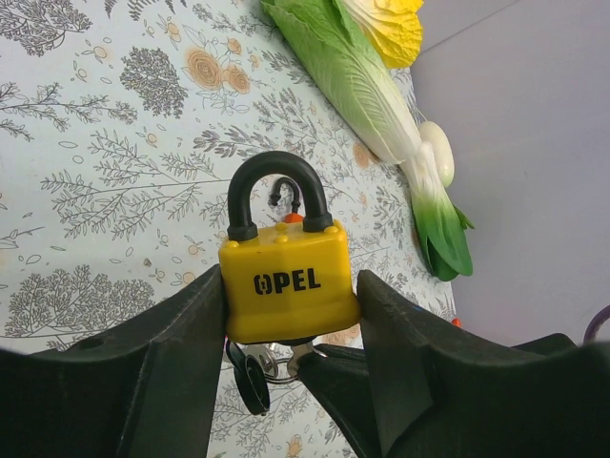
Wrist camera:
Query: Report the longest visible dimension of the yellow padlock. (in cm) Digits only.
Result: 6.3
Query: The yellow padlock width (cm)? Digits only.
Result: 4.3
